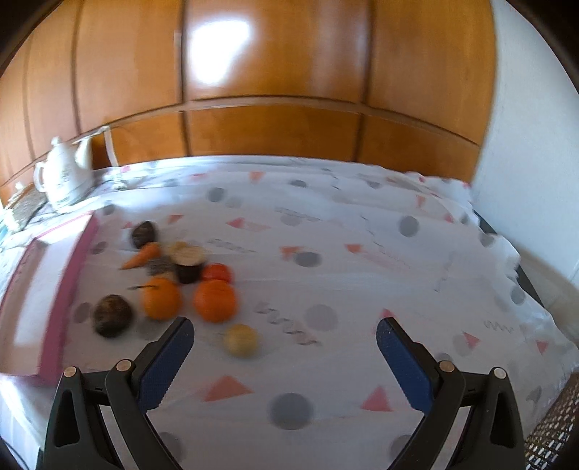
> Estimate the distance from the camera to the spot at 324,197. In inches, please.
14.0in.
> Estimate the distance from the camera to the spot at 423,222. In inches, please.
10.8in.
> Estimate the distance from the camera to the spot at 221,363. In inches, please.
6.3in.
